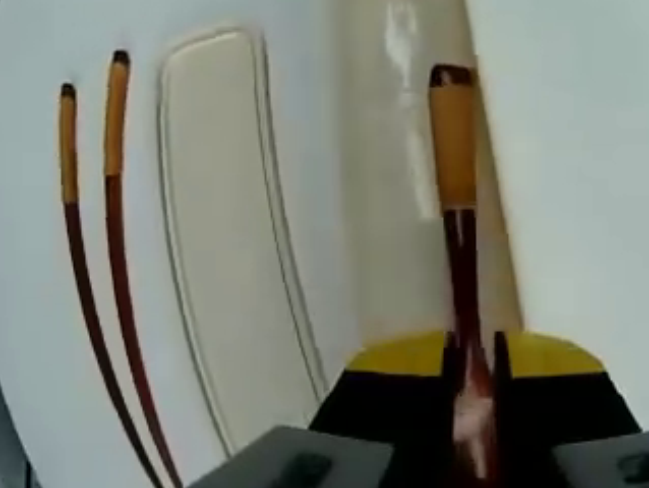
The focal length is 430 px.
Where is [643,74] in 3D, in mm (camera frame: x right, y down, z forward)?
(131, -67, 132)

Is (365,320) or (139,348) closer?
(365,320)

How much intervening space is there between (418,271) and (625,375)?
0.10 metres

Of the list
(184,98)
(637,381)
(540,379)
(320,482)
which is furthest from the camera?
(184,98)

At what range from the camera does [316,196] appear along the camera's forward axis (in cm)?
16.3

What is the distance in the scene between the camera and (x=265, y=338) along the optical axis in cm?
16.8

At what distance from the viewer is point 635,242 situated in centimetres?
13.5

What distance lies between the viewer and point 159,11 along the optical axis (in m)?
0.18

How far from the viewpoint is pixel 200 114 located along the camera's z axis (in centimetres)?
17.6

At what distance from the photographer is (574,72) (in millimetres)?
139

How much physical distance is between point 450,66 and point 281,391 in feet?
0.47

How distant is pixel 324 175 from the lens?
16.3 cm

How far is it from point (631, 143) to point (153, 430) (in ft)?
0.82

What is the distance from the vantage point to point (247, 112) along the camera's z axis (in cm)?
17.0

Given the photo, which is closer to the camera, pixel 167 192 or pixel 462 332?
pixel 462 332

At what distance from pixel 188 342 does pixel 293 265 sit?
2.42 inches

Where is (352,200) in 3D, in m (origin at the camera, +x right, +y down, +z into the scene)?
(0.011, -0.016, 0.160)

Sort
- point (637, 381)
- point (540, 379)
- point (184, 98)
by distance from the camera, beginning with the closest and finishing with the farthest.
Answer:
point (540, 379) → point (637, 381) → point (184, 98)

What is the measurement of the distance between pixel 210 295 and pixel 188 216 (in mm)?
33

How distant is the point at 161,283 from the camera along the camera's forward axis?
180 mm

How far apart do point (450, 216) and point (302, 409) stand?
0.318ft

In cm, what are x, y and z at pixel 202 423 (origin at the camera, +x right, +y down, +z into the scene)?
(-5.9, 8.2, 17.7)

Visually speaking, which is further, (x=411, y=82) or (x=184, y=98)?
(x=184, y=98)
